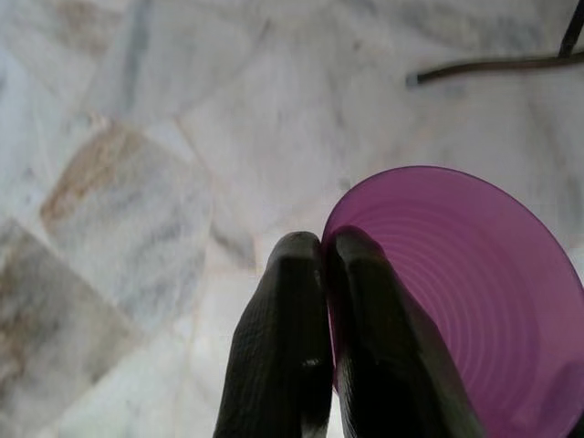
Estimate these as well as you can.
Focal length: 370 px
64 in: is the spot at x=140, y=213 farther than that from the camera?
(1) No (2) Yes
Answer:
1
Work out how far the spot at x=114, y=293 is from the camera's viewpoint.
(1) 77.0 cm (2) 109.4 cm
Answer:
1
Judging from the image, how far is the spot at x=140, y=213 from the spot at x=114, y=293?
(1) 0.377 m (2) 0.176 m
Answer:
2
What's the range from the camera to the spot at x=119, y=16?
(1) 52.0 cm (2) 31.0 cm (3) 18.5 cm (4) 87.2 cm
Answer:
4
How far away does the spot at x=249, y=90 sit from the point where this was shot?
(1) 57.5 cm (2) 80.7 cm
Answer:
2
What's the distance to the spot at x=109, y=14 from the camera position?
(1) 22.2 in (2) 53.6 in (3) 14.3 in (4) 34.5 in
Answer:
4
